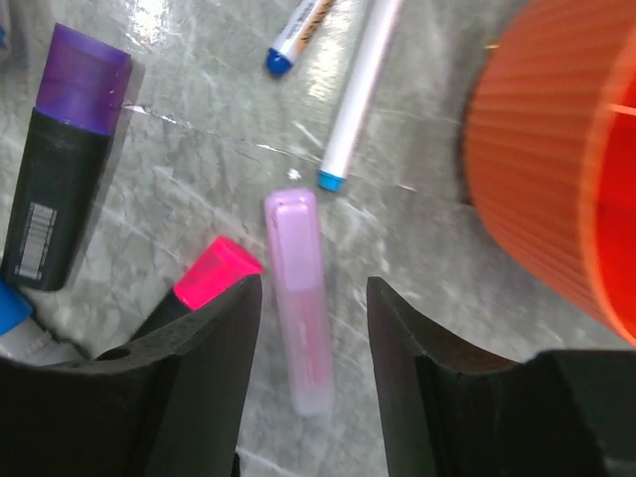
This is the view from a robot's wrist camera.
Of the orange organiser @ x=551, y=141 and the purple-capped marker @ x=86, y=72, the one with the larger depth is the purple-capped marker.
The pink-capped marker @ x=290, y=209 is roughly 2.3 cm across.
